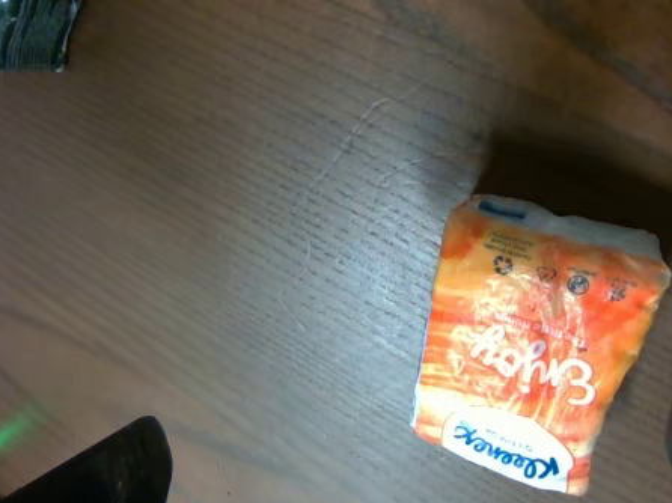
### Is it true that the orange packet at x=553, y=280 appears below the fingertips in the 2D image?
No.

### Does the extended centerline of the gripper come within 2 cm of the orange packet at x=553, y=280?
No

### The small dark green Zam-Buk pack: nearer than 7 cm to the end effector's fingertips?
No

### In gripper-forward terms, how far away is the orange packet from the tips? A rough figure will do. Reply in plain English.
3 cm or so.

